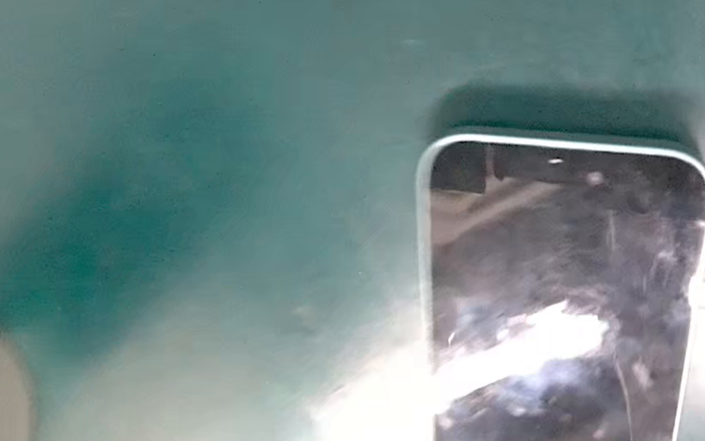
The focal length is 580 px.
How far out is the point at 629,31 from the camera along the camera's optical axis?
124mm

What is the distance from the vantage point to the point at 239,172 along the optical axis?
18.0 cm

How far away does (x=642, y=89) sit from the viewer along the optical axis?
0.13 metres

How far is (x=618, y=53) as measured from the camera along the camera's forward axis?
127 millimetres

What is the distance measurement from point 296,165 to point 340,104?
23 mm

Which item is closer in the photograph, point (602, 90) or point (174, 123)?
point (602, 90)

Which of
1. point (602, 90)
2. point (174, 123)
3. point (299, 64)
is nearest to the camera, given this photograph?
point (602, 90)

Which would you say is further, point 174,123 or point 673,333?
point 174,123

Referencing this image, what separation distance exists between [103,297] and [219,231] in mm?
53

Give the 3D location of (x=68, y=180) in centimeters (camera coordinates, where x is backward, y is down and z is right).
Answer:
(-20.4, -1.3, -8.4)

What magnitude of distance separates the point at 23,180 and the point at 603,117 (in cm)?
18.0

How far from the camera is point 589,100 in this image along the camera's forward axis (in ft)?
0.44

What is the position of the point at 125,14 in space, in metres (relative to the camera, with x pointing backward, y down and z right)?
(-0.173, -0.054, -0.059)

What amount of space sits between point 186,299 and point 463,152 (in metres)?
0.11

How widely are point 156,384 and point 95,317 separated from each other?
0.03 metres

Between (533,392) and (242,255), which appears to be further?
(242,255)

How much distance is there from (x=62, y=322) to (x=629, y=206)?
19.3 centimetres

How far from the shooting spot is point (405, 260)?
171 mm

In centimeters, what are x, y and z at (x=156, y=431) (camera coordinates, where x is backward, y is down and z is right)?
(-23.6, 6.9, -6.5)

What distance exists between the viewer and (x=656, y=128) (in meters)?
0.13

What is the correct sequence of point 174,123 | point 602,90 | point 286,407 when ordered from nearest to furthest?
point 602,90, point 174,123, point 286,407

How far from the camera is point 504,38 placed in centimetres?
13.6

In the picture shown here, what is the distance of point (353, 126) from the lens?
0.528 feet
